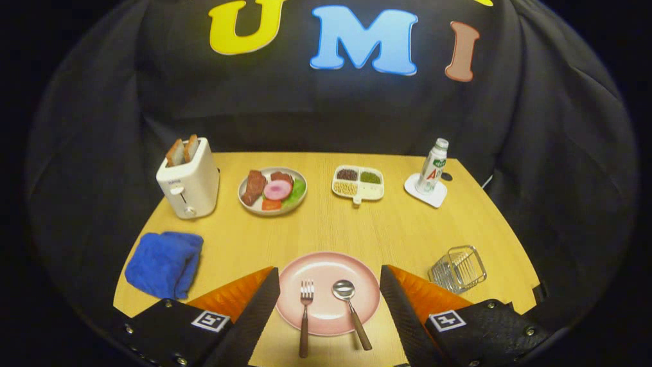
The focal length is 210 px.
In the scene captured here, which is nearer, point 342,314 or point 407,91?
point 342,314

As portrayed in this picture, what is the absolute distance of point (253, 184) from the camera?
568 millimetres

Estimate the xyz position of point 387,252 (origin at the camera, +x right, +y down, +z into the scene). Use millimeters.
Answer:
(137, 178, 437)

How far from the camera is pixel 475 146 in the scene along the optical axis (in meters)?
0.750

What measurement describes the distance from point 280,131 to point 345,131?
0.228 meters

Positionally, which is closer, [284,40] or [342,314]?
[342,314]

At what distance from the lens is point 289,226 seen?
0.497 metres

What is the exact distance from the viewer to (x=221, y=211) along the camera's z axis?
520 mm

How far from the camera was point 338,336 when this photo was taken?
0.269 m

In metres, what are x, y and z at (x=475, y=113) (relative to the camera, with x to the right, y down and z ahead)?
(0.594, -0.327, 0.643)

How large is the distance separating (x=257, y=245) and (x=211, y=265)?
0.406ft

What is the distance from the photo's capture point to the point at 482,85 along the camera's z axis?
0.548 m

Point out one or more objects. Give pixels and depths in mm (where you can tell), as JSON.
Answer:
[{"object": "wire cutlery holder", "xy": [458, 267]}, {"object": "fork", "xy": [305, 313], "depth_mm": 294}, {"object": "wooden table", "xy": [393, 230], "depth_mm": 497}, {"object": "pink plate", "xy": [329, 268], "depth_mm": 387}, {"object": "spoon", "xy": [349, 310], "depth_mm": 309}]

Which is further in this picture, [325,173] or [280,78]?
[325,173]

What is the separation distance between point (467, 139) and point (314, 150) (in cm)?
65.3

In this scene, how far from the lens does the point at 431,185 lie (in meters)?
0.599

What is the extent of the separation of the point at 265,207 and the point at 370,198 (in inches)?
11.26

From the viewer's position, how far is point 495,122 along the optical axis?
646mm
